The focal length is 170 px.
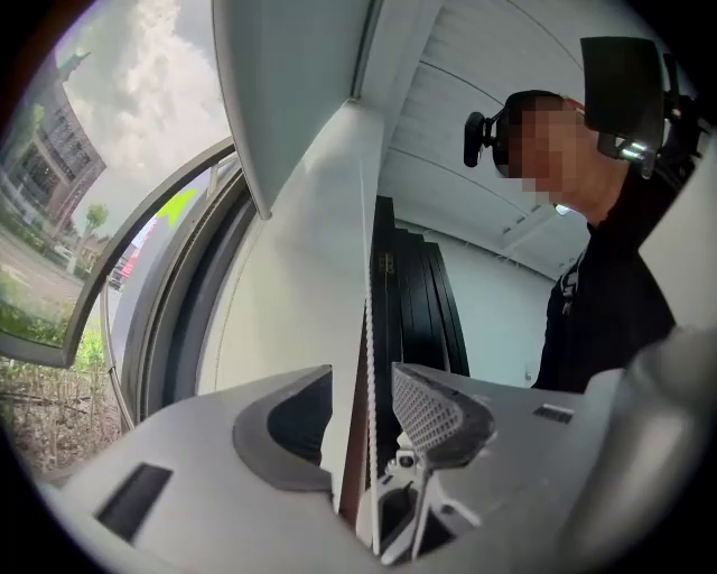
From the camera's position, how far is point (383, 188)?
4.915 feet

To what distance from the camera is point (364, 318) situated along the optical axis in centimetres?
27.5

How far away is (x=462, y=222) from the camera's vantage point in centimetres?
169.3

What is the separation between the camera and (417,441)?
0.083m

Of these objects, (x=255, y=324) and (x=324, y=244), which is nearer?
(x=255, y=324)

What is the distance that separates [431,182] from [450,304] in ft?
4.552

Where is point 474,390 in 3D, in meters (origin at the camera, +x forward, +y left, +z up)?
(0.063, -0.053, -0.048)

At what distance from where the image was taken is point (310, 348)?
0.234 meters

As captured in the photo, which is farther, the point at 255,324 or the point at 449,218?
the point at 449,218

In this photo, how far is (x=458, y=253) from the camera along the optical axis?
5.944ft

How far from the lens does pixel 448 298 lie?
1.676 feet

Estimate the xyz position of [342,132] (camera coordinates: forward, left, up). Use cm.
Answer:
(47.5, 6.4, 55.2)

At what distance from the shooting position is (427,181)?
53.16 inches

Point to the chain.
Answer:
[371,372]

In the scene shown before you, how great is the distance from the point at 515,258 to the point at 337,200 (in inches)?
108.95

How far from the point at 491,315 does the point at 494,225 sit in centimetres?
106.2

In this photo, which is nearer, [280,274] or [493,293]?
[280,274]

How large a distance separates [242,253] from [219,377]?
0.204m
